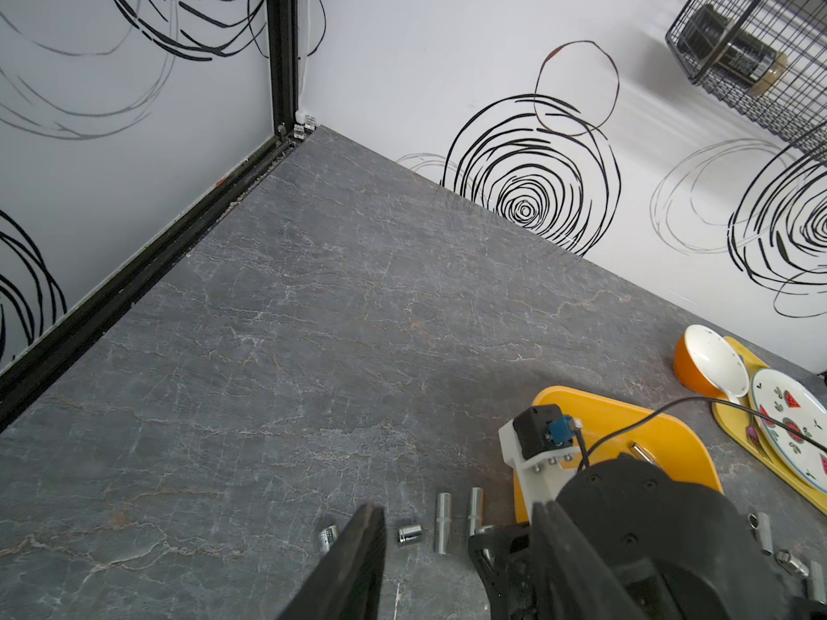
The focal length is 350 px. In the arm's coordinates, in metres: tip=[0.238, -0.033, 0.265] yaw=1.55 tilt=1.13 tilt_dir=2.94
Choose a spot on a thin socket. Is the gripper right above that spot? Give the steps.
Thin socket: at (444, 500)
Spot straight below the gripper: (343, 566)
Offset right in the image ≈ 0.085 m
Offset up in the image ≈ 0.051 m
Image right, in the arm's axes = (cos(yaw), sin(yaw)) = (cos(1.55), sin(1.55)) = (0.021, 1.000)
Image up, in the arm's axes = (-sin(yaw), cos(yaw)) = (-1.000, 0.021)
Move = offset right × image right + offset up × image up = 0.085 × (0.021, 1.000) + 0.051 × (-1.000, 0.021) = (-0.049, 0.086) m
Target = tip + move = (0.238, -0.033) + (-0.049, 0.086) = (0.189, 0.053) m
Distance to move = √((-0.049)² + 0.086²) = 0.099 m
Lined up (within 0.02 m)? 0.099 ≥ 0.02, so no
